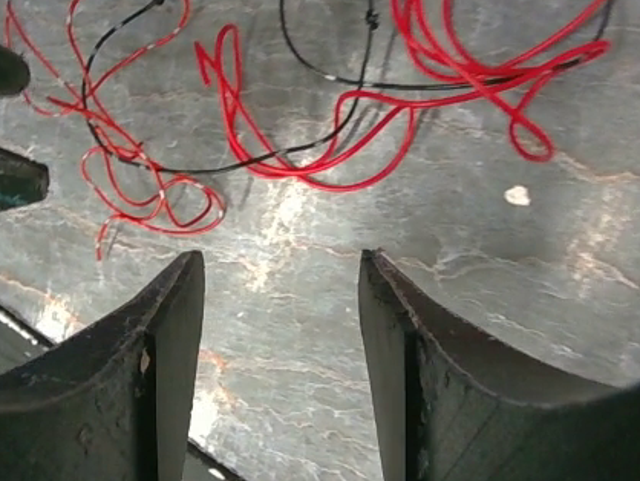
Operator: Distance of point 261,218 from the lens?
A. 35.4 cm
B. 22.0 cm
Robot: B
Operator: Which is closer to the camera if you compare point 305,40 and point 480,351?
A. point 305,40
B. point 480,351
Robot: B
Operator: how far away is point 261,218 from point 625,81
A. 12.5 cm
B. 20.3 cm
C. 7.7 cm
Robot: A
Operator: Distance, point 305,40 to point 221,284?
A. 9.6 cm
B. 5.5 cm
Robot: A
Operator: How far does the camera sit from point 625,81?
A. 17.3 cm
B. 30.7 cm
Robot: A
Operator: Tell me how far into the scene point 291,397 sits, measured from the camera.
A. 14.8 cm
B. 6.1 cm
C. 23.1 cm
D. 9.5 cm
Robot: C
